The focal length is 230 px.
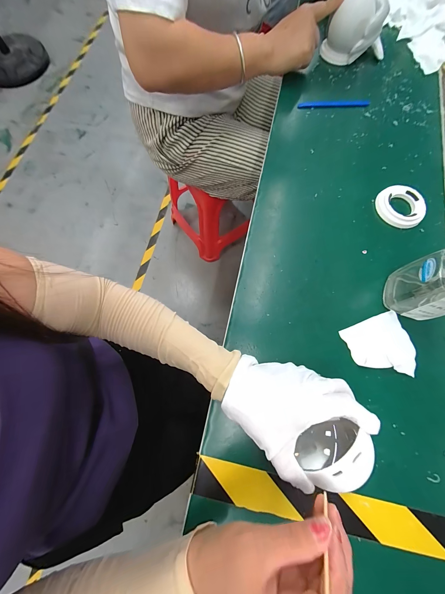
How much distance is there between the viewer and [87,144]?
1319 mm

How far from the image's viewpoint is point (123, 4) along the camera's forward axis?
334 mm

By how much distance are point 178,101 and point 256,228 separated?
1.440ft

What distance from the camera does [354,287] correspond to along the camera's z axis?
1.075 ft

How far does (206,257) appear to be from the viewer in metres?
1.148

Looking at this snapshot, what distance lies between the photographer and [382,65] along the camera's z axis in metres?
0.468

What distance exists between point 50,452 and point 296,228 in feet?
1.341

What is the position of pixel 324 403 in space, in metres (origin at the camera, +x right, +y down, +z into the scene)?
(0.095, 0.099, 0.213)

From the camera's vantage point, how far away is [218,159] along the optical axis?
1.970 feet

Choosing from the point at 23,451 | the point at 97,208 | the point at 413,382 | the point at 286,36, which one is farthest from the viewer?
the point at 97,208

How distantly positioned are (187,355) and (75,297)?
0.449 feet

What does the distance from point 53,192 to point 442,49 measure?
164.9 cm

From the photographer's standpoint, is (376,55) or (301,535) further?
(376,55)

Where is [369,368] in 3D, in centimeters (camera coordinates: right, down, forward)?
(18.7, 9.1, 29.3)

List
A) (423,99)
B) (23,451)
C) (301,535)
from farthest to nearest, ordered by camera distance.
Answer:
(423,99), (23,451), (301,535)

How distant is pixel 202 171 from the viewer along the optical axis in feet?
2.100

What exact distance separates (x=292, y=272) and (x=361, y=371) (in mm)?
156

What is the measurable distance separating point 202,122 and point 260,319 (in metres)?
0.559

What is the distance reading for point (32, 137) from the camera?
1377mm

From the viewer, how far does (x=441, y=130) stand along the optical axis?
1.391 feet

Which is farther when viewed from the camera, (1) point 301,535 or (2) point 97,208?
(2) point 97,208

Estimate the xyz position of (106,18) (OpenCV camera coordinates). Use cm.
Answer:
(-76.4, -184.2, 151.8)
